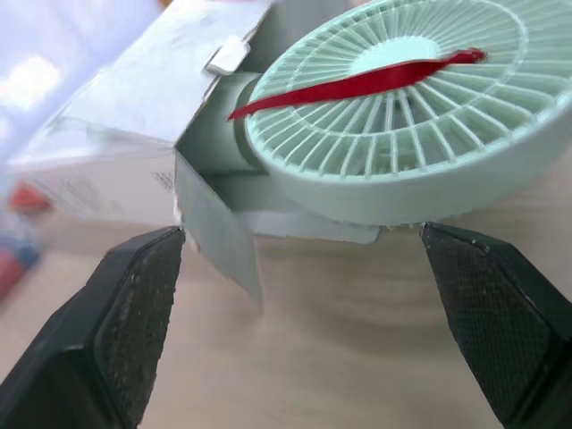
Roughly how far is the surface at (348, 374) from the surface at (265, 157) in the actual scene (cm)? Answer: 9.7
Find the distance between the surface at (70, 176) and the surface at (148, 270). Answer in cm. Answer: 25.0
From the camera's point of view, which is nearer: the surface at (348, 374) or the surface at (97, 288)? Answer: surface at (97, 288)
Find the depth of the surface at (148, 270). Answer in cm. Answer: 7.4
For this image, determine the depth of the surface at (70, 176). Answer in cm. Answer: 27.6
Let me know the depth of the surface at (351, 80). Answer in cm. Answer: 14.8
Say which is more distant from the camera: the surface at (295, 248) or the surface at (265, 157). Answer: surface at (295, 248)
